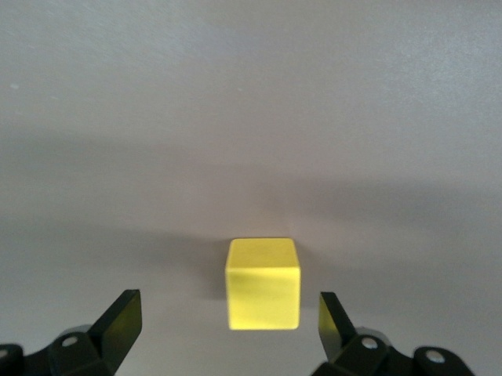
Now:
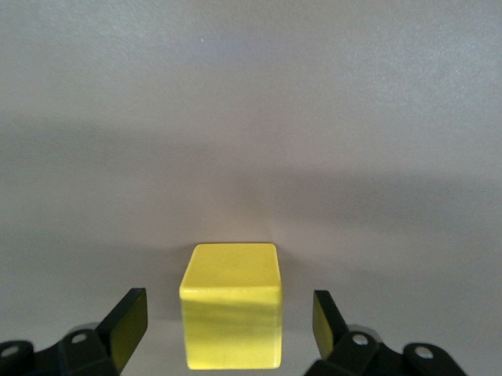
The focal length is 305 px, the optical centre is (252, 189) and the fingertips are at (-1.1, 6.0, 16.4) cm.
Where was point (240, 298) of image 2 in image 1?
[269, 275]
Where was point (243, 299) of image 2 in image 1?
[272, 275]
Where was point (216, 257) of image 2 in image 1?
[249, 248]
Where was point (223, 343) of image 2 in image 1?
[257, 310]
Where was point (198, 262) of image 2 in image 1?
[236, 251]
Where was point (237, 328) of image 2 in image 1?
[267, 299]
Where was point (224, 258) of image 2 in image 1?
[255, 248]
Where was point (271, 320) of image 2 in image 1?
[291, 292]
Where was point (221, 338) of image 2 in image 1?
[255, 305]
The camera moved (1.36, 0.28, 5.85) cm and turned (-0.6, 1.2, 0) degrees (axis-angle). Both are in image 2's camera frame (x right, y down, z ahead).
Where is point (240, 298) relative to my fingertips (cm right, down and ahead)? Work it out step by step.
Match in image 1: (269, 275)
Lens distortion: small
Corrected for the turn = (269, 275) rotated by (0.6, -1.2, 0) degrees = (263, 271)
Parallax in y = 271 − 298 = -27 px
Pixels from centre = 271 − 189 = 82 px
Depth = (focal length × move down − pixels from centre × move ahead) / parallax = (305 × 0.28 − 82 × 5.85) / (-27) = (85.4 − 479.7) / (-27) = -394.3 / (-27) = 14.6 cm
Right of the camera = (x − centre x) × depth / focal length = (240 − 252) × 14.6 / 305 = -0.6 cm
Down from the camera = (y − centre y) × depth / focal length = (298 − 189) × 14.6 / 305 = 5.2 cm
From the fingertips = (right, down, depth) − fingertips = (-0.6, 5.2, 14.6) − (-1.1, 6.0, 16.4) = (0.5, -0.8, -1.8) cm
If I closed now, would that point be between the fingertips? yes
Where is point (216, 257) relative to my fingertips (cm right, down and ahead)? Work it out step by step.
Match in image 1: (249, 248)
Lens distortion: small
Corrected for the turn = (249, 248) rotated by (0.6, -1.2, 0) degrees = (243, 245)
Parallax in x = 243 − 216 = 27 px
Pixels from centre = 243 − 252 = -9 px
Depth = (focal length × move right − pixels from centre × move ahead) / parallax = (305 × 1.36 − (-9) × 5.85) / 27 = (414.8 − (-52.65)) / 27 = 467.45 / 27 = 17.3 cm
Right of the camera = (x − centre x) × depth / focal length = (216 − 252) × 17.3 / 305 = -2.0 cm
Down from the camera = (y − centre y) × depth / focal length = (257 − 189) × 17.3 / 305 = 3.9 cm
From the fingertips = (right, down, depth) − fingertips = (-2.0, 3.9, 17.3) − (-1.1, 6.0, 16.4) = (-0.9, -2.1, 0.9) cm
If I closed now, would that point be between the fingertips? no
